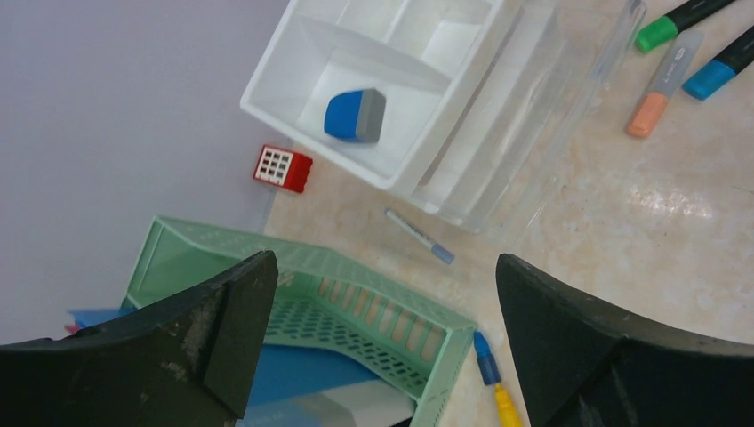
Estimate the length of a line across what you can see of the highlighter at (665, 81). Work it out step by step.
Real size ≈ 12.6 cm
Endpoints: (637, 136), (693, 30)
Size in the image = √((693 - 637)² + (136 - 30)²) = 120 px
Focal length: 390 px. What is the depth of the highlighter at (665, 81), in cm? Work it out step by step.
Depth = focal length × real size / size in the image = 390 × 12.6 / 120 = 41.0 cm
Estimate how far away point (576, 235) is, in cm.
42.8
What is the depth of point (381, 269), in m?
0.548
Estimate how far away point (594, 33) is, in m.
0.459
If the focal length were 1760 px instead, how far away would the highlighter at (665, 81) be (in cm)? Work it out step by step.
Depth = focal length × real size / size in the image = 1760 × 12.6 / 120 = 184.8 cm
